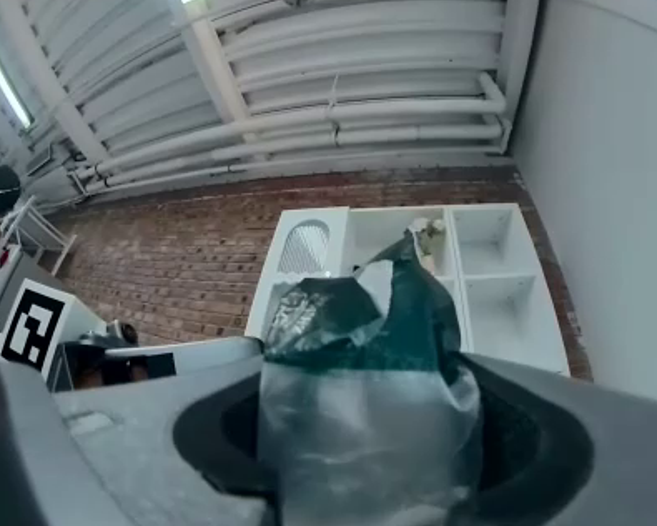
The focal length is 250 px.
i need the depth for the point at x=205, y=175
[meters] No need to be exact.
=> approx. 1.91 meters
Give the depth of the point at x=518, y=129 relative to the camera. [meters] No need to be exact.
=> approx. 1.20 meters
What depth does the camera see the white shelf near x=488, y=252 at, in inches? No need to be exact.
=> approx. 40 inches
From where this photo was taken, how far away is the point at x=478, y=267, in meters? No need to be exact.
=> approx. 1.00 meters
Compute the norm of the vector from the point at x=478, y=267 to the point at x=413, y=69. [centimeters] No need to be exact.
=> approx. 130 centimeters
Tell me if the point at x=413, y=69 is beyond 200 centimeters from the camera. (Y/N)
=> N
